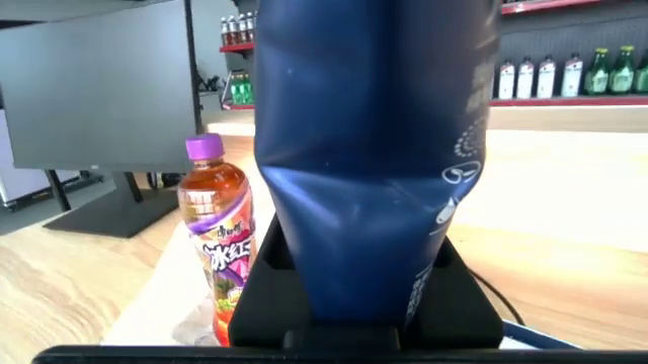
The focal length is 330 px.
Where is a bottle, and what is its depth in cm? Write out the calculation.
Pixel: (215, 192)
Edges: (195, 244), (253, 232)
Apparent span = √((253 - 195)² + (244 - 232)²) = 59 px
Actual span ≈ 5.4 cm
Depth = focal length · actual span / apparent span = 330 · 5.4 / 59 = 30.2 cm
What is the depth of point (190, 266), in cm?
39.4
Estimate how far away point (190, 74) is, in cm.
53.0
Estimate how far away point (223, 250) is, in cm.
30.3
